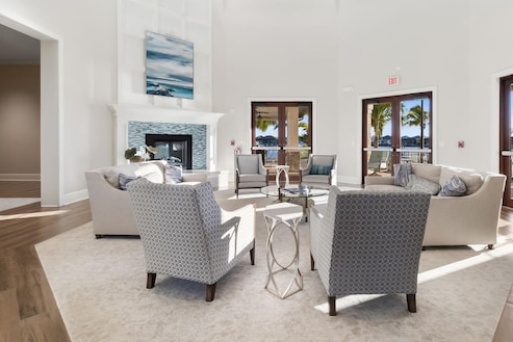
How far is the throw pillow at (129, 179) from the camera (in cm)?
403.5
